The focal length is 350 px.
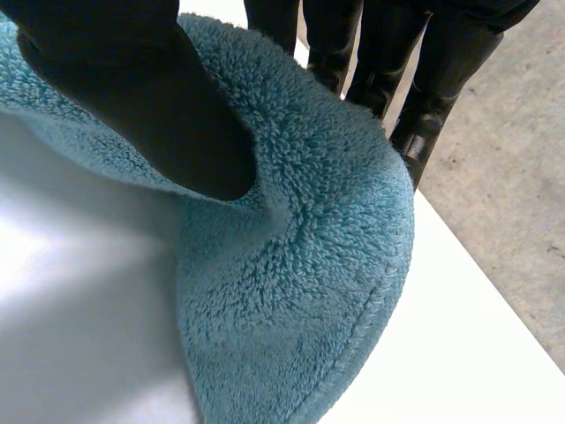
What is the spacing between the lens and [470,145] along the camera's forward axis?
580 mm

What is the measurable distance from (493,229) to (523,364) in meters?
0.209

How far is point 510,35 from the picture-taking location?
526 millimetres

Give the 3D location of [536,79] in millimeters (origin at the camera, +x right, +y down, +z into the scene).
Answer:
(386, -195, 517)

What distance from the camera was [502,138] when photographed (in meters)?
0.553

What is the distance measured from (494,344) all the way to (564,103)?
1.187 ft

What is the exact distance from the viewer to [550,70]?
506 mm

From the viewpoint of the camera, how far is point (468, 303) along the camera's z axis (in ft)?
1.603

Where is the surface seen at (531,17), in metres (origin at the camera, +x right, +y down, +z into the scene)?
(0.372, -0.283, 0.509)

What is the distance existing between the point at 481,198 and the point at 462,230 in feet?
0.210

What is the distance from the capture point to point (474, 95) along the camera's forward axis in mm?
566

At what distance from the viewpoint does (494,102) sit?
21.69 inches

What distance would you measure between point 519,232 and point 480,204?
0.072 metres

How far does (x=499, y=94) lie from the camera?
0.547 metres

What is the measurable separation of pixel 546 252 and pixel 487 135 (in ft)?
0.677

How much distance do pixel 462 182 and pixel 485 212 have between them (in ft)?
0.205

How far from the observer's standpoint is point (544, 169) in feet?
1.734

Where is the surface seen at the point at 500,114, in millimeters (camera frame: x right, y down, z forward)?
(352, -151, 550)
